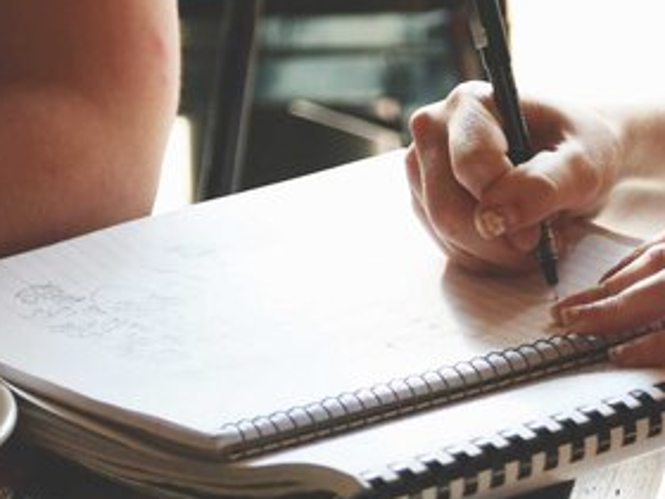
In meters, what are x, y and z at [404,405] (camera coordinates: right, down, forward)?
(0.03, 0.07, 0.96)

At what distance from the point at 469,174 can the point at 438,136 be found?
0.06 m

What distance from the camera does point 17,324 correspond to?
1070 millimetres

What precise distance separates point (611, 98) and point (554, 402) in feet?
1.37

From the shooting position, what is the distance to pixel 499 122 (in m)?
1.21

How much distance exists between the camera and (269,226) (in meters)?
1.18

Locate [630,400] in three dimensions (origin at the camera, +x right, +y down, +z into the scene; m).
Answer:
(0.14, 0.07, 0.96)

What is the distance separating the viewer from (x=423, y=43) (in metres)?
2.73

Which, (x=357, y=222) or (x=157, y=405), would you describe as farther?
(x=357, y=222)

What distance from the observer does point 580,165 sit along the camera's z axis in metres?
1.18

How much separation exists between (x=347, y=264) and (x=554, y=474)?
9.3 inches

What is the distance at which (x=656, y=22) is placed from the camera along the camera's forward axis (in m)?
3.31

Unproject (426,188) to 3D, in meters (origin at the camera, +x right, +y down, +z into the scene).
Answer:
(0.05, -0.03, 1.15)

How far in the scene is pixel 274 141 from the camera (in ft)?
10.4

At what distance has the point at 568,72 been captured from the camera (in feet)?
10.8

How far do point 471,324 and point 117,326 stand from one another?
18 cm

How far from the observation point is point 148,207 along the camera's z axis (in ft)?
4.40

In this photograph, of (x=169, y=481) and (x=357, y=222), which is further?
(x=357, y=222)

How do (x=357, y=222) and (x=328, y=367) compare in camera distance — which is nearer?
(x=328, y=367)

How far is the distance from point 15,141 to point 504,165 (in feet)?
1.06

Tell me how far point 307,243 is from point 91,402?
23 centimetres
